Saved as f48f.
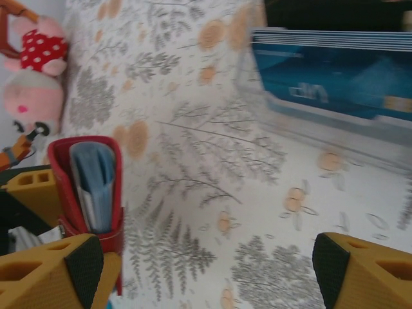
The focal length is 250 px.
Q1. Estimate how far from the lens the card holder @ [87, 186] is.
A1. 14.4 centimeters.

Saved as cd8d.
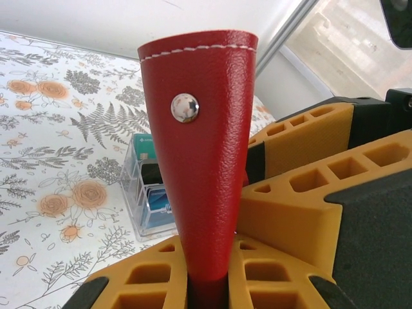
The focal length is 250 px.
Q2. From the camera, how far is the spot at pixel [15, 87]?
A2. 36.0 centimeters.

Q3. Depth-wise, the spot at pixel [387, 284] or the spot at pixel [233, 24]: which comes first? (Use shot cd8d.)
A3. The spot at pixel [387, 284].

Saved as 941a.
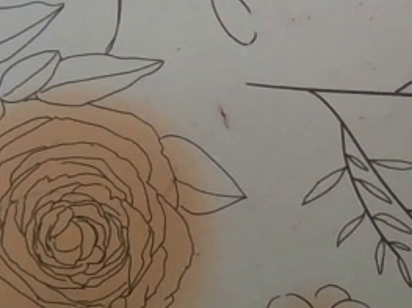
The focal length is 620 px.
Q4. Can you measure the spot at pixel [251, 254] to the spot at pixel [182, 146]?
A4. 2.1 centimeters.

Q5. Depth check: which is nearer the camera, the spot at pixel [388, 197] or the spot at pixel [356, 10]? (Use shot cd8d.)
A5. The spot at pixel [388, 197].

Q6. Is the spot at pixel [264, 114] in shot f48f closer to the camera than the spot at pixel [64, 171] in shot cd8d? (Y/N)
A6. Y.

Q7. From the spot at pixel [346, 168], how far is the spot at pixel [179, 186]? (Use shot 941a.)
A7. 2.7 centimeters.

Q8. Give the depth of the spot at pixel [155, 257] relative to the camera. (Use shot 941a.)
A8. 10.1 centimeters.

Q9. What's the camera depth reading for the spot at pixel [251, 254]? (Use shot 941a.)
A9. 10.0 centimeters.

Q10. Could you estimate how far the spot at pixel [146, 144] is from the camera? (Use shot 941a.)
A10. 10.0 centimeters.

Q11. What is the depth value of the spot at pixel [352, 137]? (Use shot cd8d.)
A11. 11.8 centimeters.

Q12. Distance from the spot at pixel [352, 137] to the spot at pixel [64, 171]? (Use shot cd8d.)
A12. 32.0 centimeters.

